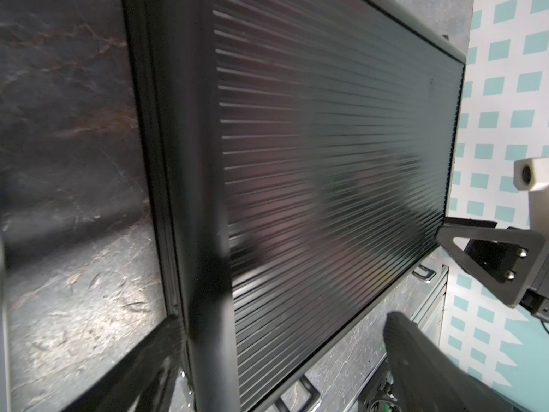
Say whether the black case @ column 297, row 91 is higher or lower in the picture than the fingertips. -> higher
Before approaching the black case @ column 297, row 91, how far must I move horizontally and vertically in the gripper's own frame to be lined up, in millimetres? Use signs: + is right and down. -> [6, -78]
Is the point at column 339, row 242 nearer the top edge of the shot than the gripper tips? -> yep
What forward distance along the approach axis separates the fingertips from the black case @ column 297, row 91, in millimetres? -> 56
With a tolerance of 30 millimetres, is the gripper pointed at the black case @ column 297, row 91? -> nope
